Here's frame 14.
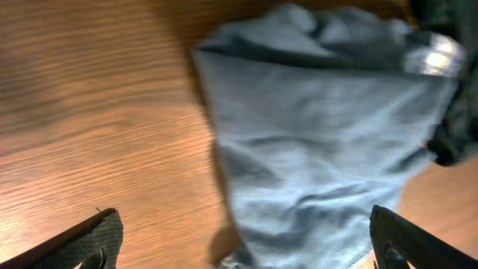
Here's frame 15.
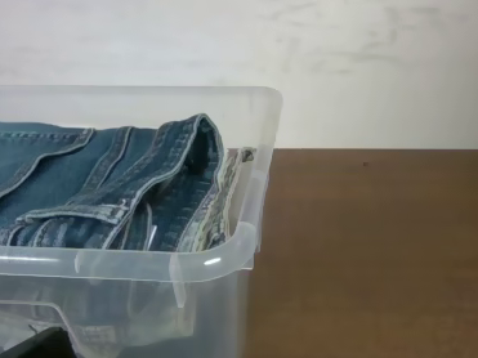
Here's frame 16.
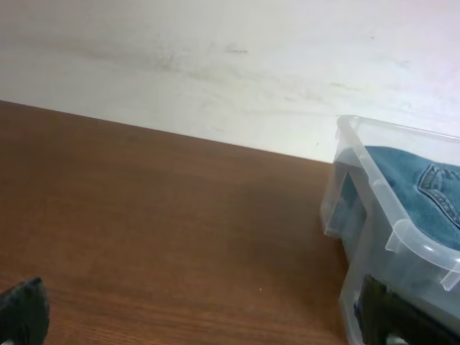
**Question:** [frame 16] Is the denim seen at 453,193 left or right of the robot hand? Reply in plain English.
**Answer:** I'm going with right.

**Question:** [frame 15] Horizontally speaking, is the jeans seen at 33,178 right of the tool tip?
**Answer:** no

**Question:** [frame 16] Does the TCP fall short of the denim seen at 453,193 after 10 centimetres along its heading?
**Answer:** yes

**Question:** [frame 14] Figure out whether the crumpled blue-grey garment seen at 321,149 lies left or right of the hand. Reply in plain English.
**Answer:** Right, I think.

